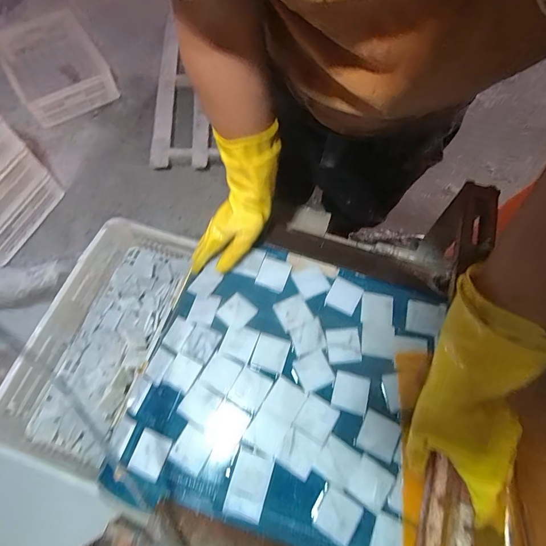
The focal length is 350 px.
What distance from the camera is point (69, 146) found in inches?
59.37

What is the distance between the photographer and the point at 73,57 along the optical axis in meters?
1.737

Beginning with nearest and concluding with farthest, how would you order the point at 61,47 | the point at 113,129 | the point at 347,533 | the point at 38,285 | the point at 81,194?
1. the point at 347,533
2. the point at 38,285
3. the point at 81,194
4. the point at 113,129
5. the point at 61,47

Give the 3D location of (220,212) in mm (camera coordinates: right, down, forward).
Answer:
(-85, -97, 558)

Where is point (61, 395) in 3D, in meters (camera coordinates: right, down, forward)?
(-0.531, 0.308, 0.868)

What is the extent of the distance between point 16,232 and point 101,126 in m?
0.605

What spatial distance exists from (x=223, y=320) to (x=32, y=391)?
0.620 metres

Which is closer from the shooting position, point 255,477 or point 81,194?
point 255,477

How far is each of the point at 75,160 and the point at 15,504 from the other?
4.469 ft

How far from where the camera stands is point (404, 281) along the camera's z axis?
22.09 inches

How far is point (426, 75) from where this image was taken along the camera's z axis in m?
0.249

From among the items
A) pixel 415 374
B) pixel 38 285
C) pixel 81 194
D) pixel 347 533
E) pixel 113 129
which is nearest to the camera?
pixel 347 533

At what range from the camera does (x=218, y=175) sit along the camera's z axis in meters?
1.465

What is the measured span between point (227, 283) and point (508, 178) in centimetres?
143.5

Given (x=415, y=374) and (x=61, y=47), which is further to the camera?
(x=61, y=47)

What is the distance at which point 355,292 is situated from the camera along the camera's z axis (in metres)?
0.546

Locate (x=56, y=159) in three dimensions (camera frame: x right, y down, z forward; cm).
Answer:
(-92.5, -48.5, 147.8)

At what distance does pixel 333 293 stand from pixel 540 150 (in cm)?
138.7

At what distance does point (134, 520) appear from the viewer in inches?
19.19

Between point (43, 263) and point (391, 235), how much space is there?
1.298m

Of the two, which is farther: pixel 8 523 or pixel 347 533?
pixel 8 523

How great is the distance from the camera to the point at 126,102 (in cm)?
162.0

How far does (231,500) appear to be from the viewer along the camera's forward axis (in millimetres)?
434
